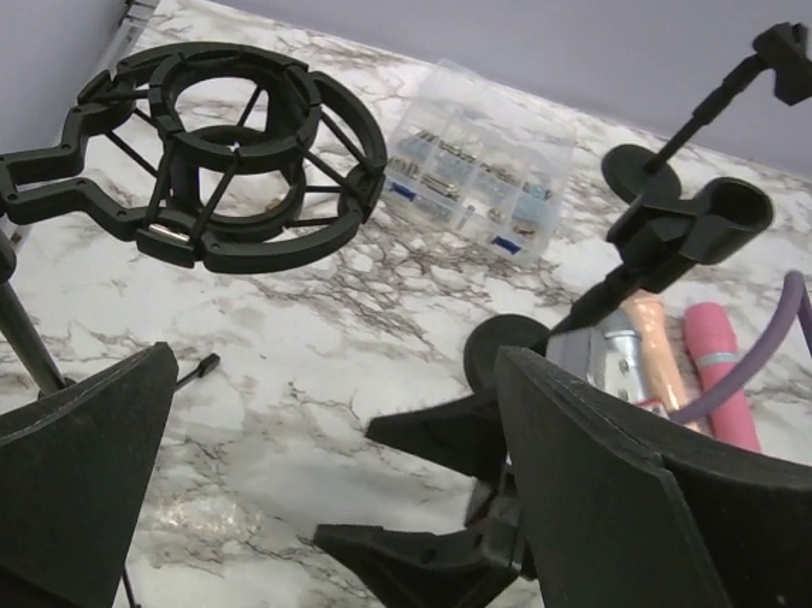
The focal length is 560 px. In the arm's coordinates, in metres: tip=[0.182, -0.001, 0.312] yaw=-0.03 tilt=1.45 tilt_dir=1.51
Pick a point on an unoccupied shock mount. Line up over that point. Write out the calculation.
Unoccupied shock mount: at (210, 158)
Where the gripper would land: (247, 540)
Error right in the image ≈ -0.042 m
Error up in the image ≈ 0.051 m
Image right, in the arm's axes = (cos(yaw), sin(yaw)) = (cos(-0.03), sin(-0.03)) = (1.000, -0.030)
Image up, in the arm's axes = (-sin(yaw), cos(yaw)) = (0.030, 1.000)
Move = error right * image right + error up * image up = -0.042 * (1.000, -0.030) + 0.051 * (0.030, 1.000) = (-0.040, 0.052) m
Goal = tip + move = (0.182, -0.001) + (-0.040, 0.052) = (0.142, 0.051) m
Distance to move = sqrt((-0.040)^2 + 0.052^2) = 0.066 m
Lined up before the move (within 0.02 m)? 0.066 >= 0.02, so no
